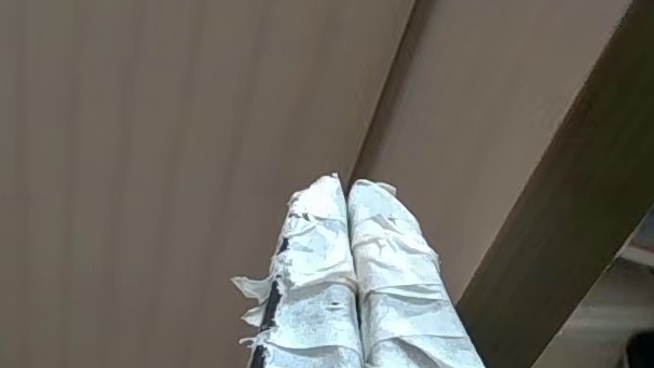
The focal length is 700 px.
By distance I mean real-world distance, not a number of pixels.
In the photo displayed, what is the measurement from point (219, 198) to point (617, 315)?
46.0cm

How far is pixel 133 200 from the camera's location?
60.0cm

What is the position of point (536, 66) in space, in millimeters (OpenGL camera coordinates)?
(139, 77, -480)

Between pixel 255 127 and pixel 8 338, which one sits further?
pixel 8 338

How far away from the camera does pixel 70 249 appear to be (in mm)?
648

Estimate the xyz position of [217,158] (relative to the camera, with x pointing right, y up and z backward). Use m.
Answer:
(-0.087, 0.020, -0.561)

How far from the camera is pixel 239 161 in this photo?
560 mm

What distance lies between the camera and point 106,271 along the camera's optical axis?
2.168 feet

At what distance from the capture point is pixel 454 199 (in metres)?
0.56

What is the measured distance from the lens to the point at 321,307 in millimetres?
98

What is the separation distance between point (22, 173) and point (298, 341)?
56.8 cm

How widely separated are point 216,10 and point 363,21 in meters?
0.10

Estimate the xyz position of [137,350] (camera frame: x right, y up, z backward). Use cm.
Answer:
(-20.2, -17.8, -72.7)

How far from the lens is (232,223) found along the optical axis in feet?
1.98

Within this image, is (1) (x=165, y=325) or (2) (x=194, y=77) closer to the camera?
(2) (x=194, y=77)

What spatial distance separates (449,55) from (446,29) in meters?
0.02

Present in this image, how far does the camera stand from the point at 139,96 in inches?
21.00

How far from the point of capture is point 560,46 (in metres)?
0.47

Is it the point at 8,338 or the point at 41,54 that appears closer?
the point at 41,54

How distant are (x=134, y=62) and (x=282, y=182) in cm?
14.7

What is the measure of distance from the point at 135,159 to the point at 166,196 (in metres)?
0.04
